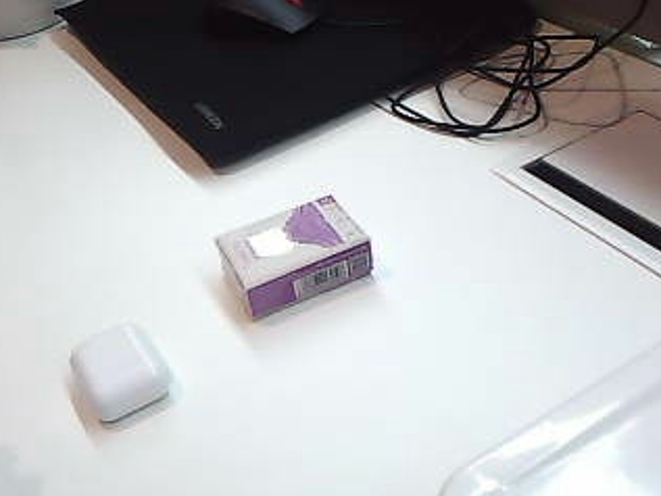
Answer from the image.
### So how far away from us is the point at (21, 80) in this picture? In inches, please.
approximately 32.4 in

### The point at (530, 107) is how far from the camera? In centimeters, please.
approximately 64.2 cm

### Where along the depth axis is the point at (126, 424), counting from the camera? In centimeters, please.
approximately 47.3 cm

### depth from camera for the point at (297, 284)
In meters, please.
approximately 0.515 m

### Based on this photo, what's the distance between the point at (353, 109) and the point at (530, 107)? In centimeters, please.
approximately 11.9 cm

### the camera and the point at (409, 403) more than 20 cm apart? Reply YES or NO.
YES

